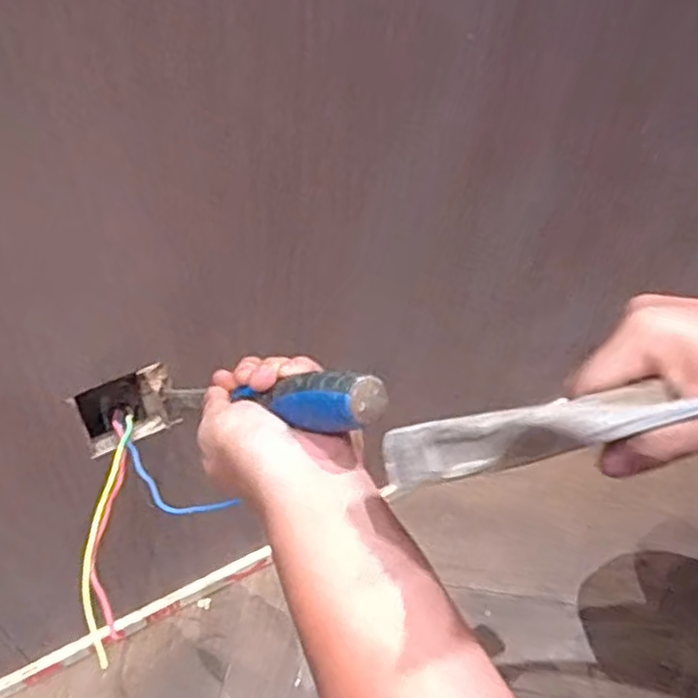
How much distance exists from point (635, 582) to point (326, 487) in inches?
21.97

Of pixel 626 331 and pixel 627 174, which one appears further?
pixel 627 174

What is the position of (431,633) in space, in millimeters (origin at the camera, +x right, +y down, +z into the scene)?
(38, 133, 317)

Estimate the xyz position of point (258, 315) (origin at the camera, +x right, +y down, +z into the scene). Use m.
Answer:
(-0.071, -0.024, 0.551)

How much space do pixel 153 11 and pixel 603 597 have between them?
2.280 feet

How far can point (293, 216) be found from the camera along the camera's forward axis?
513mm

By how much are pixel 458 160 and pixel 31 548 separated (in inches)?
18.20

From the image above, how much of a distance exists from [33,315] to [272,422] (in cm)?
17.7

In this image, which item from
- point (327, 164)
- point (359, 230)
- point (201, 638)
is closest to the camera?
point (327, 164)

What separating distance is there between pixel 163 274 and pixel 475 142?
0.864ft

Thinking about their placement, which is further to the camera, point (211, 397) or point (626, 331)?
point (211, 397)

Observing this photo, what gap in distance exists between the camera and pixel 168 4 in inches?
14.71

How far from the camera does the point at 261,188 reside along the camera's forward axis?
1.560 feet

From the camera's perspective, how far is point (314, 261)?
0.557 m

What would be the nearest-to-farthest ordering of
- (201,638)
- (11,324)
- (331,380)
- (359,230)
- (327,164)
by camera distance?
(331,380) → (11,324) → (327,164) → (359,230) → (201,638)

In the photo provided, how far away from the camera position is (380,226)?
0.577m

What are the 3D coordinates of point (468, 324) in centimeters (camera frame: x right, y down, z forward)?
(11.7, -2.2, 72.0)

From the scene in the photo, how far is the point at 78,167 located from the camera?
39.8 cm

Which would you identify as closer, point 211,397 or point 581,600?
point 211,397

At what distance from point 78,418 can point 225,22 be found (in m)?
0.279

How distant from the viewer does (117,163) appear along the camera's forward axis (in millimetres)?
407

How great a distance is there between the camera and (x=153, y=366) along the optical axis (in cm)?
51.3

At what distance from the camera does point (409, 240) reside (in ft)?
1.995
